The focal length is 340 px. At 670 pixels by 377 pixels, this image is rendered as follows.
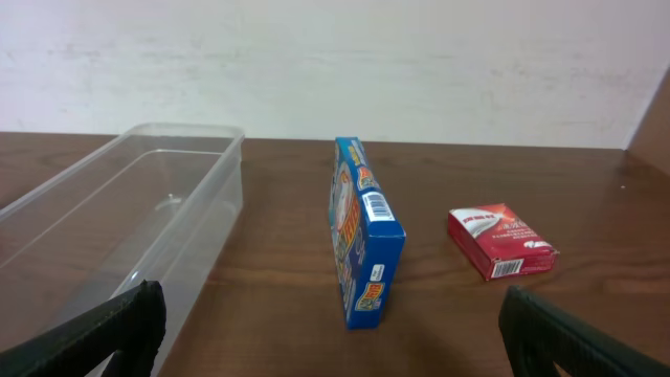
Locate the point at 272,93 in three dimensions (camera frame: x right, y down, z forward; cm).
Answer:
(-9.9, -15.6, 56.8)

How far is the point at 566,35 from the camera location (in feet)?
1.721

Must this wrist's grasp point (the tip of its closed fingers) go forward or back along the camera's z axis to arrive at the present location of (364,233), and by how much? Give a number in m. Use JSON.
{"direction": "forward", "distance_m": 0.154}

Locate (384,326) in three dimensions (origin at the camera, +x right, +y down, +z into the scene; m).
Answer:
(0.045, 0.118, 0.287)

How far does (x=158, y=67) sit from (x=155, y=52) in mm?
23

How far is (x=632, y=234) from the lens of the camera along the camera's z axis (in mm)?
409

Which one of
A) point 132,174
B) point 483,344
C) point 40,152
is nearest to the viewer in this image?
point 483,344

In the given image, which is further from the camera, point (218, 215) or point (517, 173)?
point (517, 173)

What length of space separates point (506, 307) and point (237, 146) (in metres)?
0.314

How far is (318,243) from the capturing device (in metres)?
0.376

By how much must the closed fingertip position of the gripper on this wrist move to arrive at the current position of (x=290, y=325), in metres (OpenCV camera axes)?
(-0.035, 0.081, 0.190)

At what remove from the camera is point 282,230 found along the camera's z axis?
1.285 feet

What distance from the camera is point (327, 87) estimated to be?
563 millimetres

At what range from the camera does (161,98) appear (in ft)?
1.882

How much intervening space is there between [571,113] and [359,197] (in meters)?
0.531

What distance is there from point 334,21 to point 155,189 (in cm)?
34.8

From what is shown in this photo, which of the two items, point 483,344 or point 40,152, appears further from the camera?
point 40,152

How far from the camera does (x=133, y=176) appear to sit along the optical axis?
37.4 cm

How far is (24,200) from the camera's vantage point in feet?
0.842

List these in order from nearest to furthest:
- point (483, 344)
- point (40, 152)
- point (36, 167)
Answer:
point (483, 344) → point (36, 167) → point (40, 152)

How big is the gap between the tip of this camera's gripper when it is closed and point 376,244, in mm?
146

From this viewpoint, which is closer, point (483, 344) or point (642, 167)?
point (483, 344)

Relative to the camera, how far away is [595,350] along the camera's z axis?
63 millimetres

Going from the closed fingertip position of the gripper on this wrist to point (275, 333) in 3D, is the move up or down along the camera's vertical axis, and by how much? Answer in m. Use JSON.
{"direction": "down", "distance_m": 0.085}

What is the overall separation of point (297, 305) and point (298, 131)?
1.200ft

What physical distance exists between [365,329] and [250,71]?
0.436 meters

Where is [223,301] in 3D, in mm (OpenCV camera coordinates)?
(-97, 102, 303)
